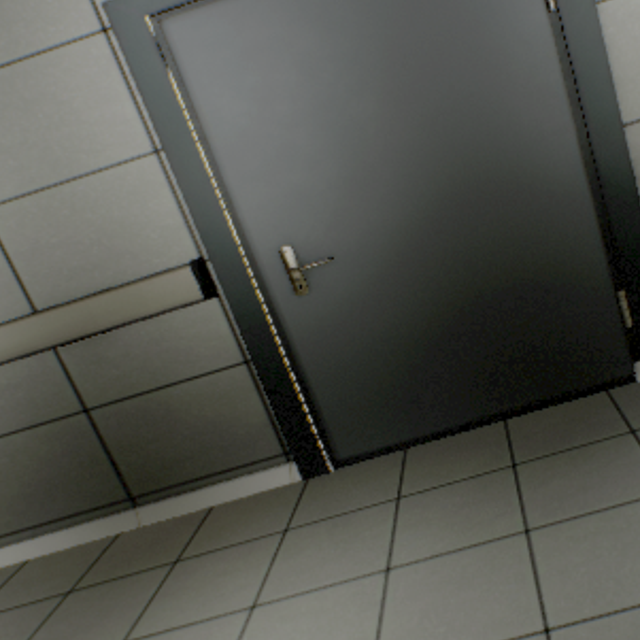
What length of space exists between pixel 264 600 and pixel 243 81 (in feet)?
6.68

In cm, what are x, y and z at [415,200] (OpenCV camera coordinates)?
(43, -51, 295)

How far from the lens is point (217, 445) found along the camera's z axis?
3.43m

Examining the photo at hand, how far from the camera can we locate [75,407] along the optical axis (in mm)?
3513

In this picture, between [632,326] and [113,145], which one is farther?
[113,145]

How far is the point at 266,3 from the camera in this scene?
2.88 m

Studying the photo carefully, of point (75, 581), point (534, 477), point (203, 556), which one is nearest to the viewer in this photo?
point (534, 477)

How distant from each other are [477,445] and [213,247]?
4.78 ft

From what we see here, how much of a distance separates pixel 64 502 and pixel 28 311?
0.97m

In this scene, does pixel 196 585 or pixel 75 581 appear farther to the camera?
pixel 75 581

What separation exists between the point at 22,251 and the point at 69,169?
17.3 inches

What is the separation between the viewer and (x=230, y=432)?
3.40 metres

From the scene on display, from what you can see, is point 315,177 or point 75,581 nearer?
point 315,177

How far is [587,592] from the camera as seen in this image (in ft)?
5.83

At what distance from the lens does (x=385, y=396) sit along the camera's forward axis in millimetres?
3192

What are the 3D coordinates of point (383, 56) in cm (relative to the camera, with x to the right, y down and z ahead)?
(28, -106, 284)

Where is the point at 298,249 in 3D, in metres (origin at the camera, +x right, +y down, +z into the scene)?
(-0.06, -0.30, 3.10)

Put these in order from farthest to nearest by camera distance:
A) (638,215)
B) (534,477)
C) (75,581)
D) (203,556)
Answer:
(75,581)
(203,556)
(638,215)
(534,477)

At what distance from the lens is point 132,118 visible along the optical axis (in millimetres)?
3120

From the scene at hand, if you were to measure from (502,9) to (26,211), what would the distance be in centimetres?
220

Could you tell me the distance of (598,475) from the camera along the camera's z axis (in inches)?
91.7

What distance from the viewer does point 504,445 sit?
9.40 feet

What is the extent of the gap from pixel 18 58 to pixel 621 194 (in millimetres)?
2552
